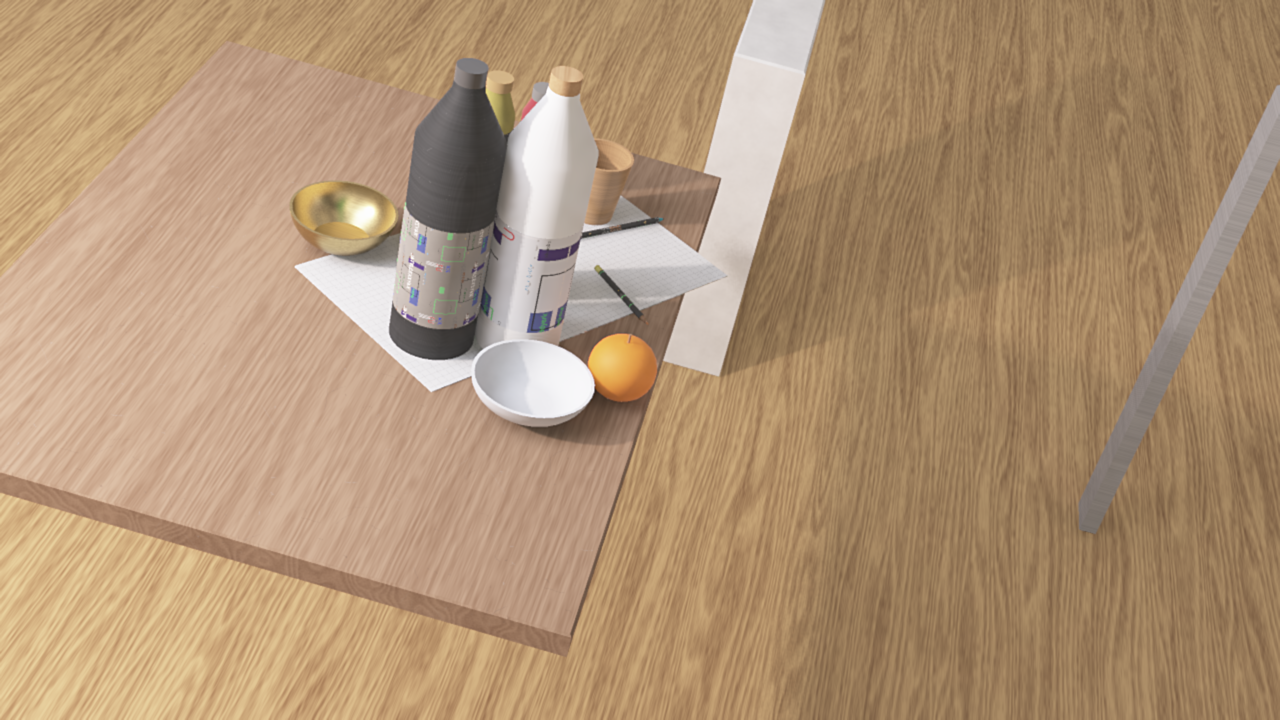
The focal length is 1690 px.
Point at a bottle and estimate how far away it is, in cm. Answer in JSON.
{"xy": [539, 218], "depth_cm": 161.8}
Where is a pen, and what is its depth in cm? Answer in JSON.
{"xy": [621, 227], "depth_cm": 195.5}
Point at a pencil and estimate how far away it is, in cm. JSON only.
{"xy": [620, 293], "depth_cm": 184.8}
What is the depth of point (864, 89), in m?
4.373
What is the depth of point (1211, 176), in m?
4.369
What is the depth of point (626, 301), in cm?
183.9
